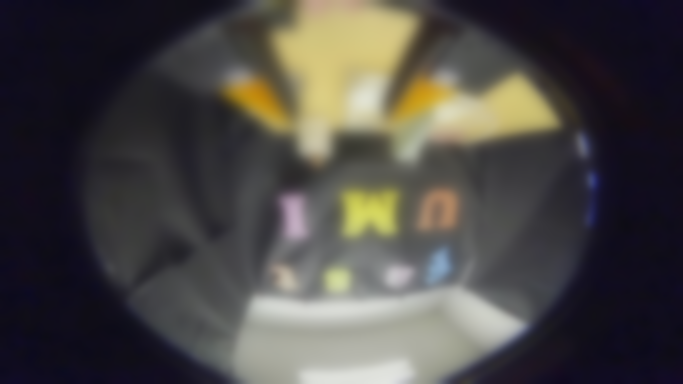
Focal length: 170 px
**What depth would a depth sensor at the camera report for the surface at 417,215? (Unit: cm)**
approximately 98.8 centimeters

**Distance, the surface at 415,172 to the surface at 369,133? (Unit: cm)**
approximately 38.0 centimeters

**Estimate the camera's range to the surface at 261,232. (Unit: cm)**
approximately 105.4 centimeters

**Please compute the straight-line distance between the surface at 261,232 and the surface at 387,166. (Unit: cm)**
approximately 94.4 centimeters

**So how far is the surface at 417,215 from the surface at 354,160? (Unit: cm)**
approximately 55.2 centimeters

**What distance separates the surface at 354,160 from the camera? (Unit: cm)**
approximately 96.7 centimeters

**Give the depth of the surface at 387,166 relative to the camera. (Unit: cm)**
approximately 96.2 centimeters

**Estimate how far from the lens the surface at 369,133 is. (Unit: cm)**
approximately 93.3 centimeters

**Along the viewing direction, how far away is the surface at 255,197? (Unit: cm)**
approximately 100.8 centimeters

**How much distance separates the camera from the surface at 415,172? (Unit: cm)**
approximately 95.3 centimeters

